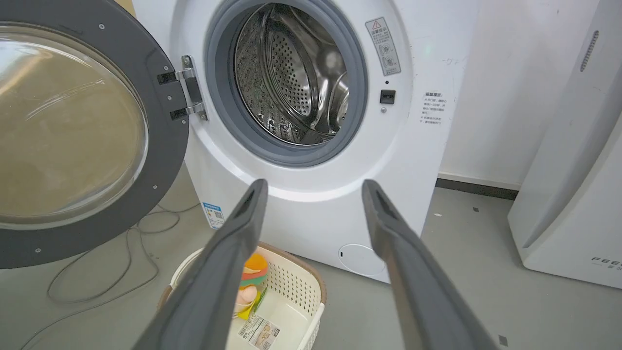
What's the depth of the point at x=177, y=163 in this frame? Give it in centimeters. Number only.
52.3

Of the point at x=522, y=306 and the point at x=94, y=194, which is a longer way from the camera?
point at x=522, y=306

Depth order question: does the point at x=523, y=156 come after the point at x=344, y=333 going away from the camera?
yes

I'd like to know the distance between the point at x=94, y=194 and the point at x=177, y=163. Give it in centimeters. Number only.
15.4

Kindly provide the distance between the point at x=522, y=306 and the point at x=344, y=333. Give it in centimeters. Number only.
43.1

